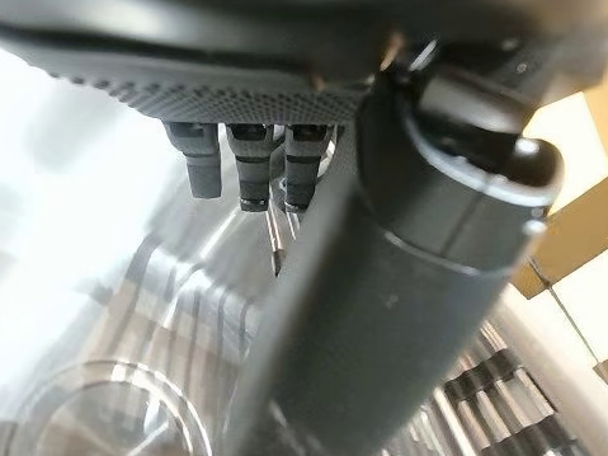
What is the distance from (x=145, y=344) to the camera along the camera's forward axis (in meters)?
0.31

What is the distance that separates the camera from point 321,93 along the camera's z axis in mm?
64

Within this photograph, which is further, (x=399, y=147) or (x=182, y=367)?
(x=182, y=367)

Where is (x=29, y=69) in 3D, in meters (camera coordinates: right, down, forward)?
(-0.212, -0.122, 0.301)

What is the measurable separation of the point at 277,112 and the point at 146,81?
24 millimetres

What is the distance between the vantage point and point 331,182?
62 mm

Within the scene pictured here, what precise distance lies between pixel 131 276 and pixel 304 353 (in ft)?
1.10

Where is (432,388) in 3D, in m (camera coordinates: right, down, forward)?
(0.021, 0.027, 0.063)

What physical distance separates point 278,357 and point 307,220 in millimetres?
25

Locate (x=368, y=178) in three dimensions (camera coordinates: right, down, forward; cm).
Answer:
(0.9, -0.7, 5.4)

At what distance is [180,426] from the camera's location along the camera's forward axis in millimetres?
283

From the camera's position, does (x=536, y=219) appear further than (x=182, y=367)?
No

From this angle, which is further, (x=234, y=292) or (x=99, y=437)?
(x=234, y=292)

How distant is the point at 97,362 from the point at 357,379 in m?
0.27

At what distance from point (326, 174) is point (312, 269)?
16 mm

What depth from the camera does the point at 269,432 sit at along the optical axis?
0.07m

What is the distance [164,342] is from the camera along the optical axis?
1.078ft

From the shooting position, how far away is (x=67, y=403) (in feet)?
0.78

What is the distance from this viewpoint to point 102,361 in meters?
0.28

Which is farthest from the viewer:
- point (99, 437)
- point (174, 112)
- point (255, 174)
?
point (99, 437)

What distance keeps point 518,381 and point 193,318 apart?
28.4 centimetres

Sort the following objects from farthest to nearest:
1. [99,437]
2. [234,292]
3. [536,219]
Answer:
[234,292] > [99,437] > [536,219]

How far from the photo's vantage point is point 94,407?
24.8cm
